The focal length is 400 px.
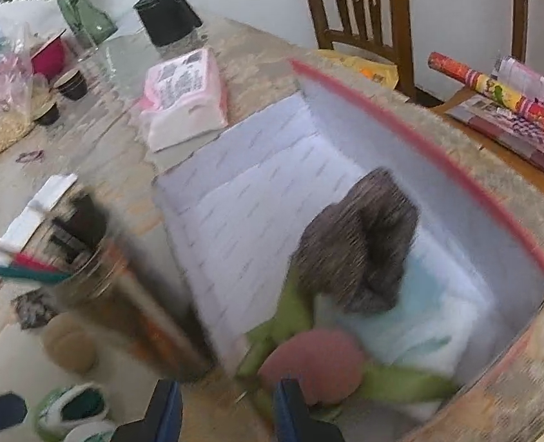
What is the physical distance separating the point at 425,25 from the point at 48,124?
1.119 metres

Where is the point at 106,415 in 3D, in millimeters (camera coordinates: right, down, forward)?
(-127, 147, 260)

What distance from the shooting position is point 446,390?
0.186 meters

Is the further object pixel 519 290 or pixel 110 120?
pixel 110 120

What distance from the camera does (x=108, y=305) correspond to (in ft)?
0.611

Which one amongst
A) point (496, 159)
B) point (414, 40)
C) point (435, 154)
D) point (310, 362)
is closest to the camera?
point (310, 362)

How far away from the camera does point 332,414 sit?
0.182 meters

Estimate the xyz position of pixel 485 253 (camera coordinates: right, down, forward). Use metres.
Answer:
(0.127, 0.014, 0.212)

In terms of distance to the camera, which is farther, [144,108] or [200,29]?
[200,29]

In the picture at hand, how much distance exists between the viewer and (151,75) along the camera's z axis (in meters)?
0.503

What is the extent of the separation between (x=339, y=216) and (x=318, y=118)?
0.186m

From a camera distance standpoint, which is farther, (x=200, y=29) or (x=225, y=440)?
(x=200, y=29)

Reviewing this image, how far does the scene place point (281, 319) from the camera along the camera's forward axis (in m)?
0.224

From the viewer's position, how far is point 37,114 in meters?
0.683

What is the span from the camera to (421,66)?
49.96 inches

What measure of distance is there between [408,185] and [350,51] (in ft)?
3.343

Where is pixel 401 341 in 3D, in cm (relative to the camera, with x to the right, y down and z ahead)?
(7.0, 6.1, 19.5)

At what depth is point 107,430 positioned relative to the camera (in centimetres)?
21.9

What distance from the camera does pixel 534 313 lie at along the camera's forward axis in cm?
17.6

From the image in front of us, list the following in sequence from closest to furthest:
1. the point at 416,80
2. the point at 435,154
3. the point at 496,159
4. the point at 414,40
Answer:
the point at 435,154 < the point at 496,159 < the point at 414,40 < the point at 416,80

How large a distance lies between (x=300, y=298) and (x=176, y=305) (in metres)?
0.075

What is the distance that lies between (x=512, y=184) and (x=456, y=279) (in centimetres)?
11.8

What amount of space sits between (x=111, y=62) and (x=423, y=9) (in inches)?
36.77
